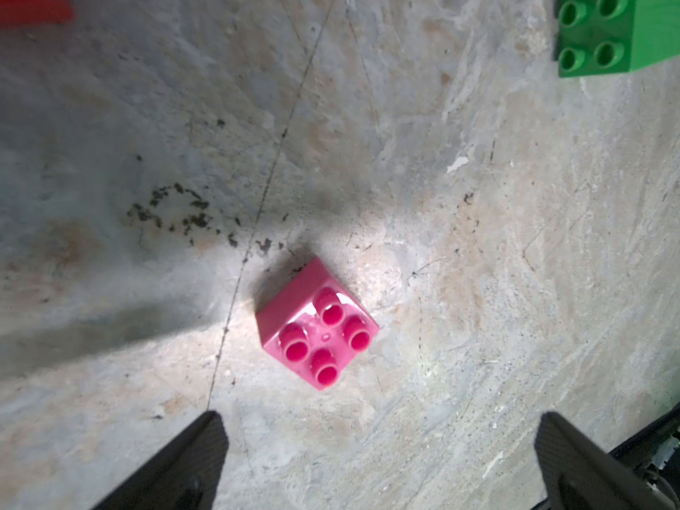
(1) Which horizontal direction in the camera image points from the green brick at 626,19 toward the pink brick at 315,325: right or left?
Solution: Left.
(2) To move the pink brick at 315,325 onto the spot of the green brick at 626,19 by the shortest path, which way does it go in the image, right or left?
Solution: Right.
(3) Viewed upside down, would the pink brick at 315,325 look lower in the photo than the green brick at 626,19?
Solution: No.
